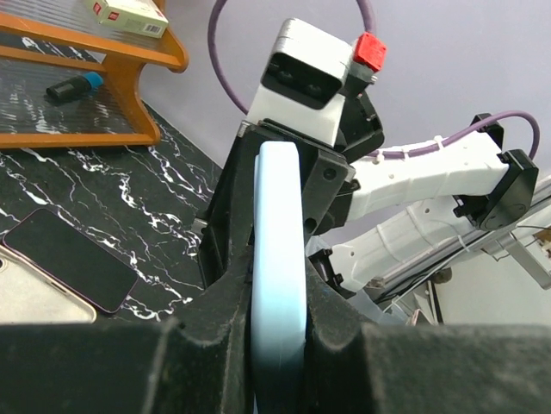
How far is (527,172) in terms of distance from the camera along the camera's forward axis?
0.391m

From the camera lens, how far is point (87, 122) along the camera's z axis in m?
0.598

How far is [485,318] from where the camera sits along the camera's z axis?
2.757 meters

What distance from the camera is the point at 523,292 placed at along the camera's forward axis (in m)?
2.676

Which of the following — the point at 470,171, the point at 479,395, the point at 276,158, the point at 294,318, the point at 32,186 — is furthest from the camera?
the point at 32,186

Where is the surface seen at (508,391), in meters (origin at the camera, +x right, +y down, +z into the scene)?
(0.020, 0.015, 0.030)

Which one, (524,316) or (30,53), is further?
(524,316)

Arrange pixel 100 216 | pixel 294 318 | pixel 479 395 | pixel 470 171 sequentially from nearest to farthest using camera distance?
pixel 479 395 → pixel 294 318 → pixel 470 171 → pixel 100 216

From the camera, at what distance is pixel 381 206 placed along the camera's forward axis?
39.8 cm

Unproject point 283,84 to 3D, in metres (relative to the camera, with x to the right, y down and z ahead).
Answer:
(0.005, -0.071, 0.218)

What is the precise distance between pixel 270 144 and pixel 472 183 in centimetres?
36.5

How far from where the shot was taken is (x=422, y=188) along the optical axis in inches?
15.61

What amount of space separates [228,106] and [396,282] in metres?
0.566

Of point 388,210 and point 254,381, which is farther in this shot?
point 388,210

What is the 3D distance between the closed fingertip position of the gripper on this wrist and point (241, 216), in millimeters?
67

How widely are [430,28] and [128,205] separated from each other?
571 mm

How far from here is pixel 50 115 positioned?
55.5 centimetres

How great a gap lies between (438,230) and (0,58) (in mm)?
654

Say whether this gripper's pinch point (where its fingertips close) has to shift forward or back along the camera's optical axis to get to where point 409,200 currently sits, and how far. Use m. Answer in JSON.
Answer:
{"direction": "forward", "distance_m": 0.257}

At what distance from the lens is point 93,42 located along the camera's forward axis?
1.528 feet

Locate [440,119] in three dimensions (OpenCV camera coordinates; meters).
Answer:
(0.311, -0.165, 0.695)

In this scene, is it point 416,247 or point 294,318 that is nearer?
point 294,318

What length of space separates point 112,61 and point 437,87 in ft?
1.914

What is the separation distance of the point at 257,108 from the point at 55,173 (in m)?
0.394

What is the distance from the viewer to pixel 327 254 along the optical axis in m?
0.564

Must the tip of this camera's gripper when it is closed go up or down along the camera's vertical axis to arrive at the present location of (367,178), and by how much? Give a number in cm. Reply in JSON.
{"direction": "up", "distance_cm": 4.7}

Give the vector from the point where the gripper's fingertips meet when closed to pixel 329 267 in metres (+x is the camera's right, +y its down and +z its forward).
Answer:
(0.080, 0.071, 0.402)
